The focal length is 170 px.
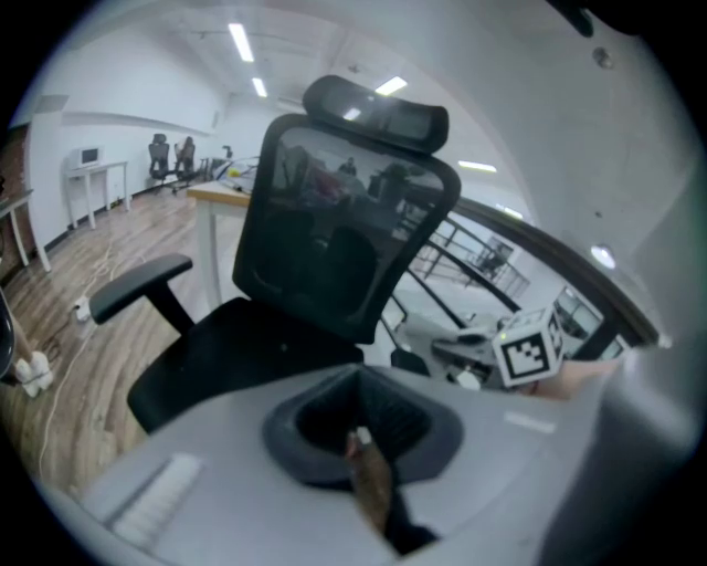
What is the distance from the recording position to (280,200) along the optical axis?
369 millimetres

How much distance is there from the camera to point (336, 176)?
0.352 m

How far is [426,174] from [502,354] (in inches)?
15.38

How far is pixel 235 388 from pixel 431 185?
64.2cm

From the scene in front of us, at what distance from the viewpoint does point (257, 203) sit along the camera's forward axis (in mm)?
371

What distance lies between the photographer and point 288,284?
17.07 inches

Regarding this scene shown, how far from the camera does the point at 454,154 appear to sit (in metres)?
3.616

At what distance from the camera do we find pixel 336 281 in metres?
0.418

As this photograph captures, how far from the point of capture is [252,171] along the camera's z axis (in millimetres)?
557

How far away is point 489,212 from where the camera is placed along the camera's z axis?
0.453m

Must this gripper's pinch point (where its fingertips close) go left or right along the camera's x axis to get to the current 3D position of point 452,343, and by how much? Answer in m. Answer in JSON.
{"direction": "right", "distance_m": 0.157}

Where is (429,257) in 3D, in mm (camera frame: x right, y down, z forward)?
(1081, -385, 2260)

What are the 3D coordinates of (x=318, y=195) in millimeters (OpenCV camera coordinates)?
(-85, -212, 364)

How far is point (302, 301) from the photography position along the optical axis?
1.479 feet

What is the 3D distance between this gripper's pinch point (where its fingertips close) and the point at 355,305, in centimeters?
32.3

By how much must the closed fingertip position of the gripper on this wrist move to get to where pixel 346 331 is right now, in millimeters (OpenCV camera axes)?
(-32, 86, 363)

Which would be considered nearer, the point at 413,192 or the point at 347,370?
the point at 347,370

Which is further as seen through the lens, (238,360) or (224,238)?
(224,238)

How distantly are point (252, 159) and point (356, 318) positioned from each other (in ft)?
2.491

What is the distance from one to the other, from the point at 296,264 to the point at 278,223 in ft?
0.374

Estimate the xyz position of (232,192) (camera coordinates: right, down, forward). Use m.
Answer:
(-0.352, -0.263, 0.380)

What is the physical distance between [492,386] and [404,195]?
1.310 ft

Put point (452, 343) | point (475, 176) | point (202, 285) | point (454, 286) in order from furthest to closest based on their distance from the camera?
point (475, 176) > point (454, 286) > point (202, 285) > point (452, 343)

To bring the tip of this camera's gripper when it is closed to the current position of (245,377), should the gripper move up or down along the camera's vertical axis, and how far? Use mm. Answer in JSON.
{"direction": "down", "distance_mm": 161}

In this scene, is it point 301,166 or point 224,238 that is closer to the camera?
point 301,166

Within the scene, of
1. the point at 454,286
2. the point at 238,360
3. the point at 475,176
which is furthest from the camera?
the point at 475,176

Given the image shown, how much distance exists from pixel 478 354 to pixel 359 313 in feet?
0.965
